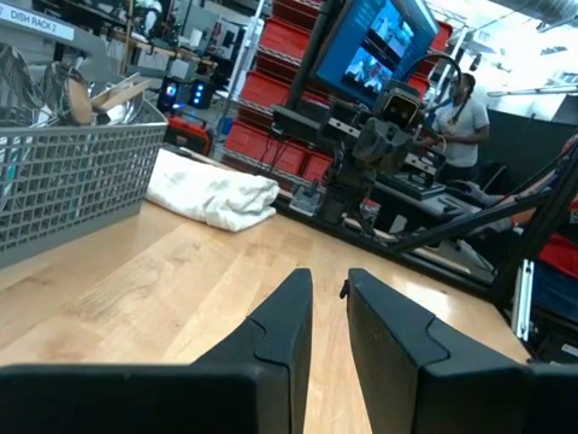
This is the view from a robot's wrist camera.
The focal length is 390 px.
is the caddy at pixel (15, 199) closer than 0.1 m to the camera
Nope

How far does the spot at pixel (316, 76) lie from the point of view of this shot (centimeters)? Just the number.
119.4

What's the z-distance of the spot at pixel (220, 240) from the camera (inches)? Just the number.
22.1

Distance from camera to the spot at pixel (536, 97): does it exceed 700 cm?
Nope

